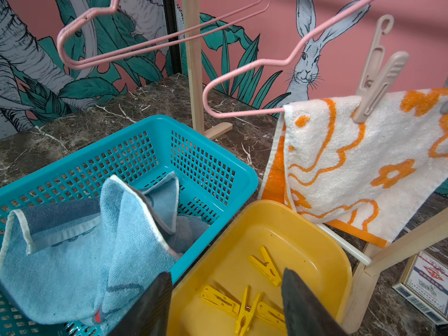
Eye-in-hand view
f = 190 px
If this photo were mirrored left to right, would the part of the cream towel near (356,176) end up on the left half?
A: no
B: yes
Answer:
B: yes
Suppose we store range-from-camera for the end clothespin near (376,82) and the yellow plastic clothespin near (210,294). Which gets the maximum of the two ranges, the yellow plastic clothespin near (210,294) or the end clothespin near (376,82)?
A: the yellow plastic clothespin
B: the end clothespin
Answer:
A: the yellow plastic clothespin
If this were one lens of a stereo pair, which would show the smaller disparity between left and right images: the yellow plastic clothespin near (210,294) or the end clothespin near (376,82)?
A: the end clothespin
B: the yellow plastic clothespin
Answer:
B: the yellow plastic clothespin
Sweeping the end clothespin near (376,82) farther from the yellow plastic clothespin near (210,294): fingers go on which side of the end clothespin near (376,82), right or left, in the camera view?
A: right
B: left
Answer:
B: left
